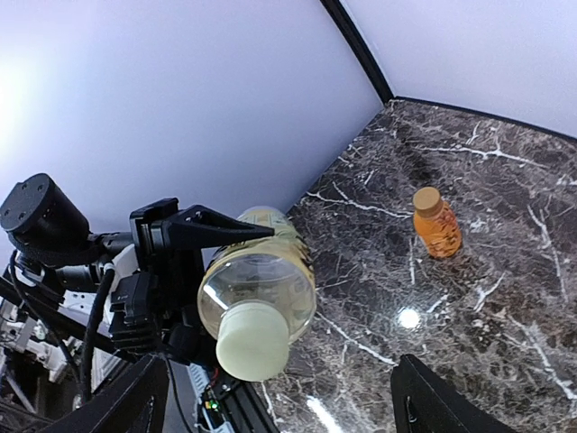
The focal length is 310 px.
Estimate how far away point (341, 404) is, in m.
0.393
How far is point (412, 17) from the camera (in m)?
0.500
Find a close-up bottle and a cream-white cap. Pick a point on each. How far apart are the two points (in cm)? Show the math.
Close-up bottle: pixel (241, 308), depth ≈ 12.9 cm
Cream-white cap: pixel (253, 333), depth ≈ 11.7 cm
Gap in the image plane ≈ 0.9 cm
Depth gap = 12.9 - 11.7 = 1.2 cm
Straight-line distance = sqrt(gap in the image plane^2 + depth gap^2) = sqrt(0.9^2 + 1.2^2) = 1.5 cm
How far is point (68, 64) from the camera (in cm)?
43.6
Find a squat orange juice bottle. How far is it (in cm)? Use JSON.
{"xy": [435, 220], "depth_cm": 38.1}
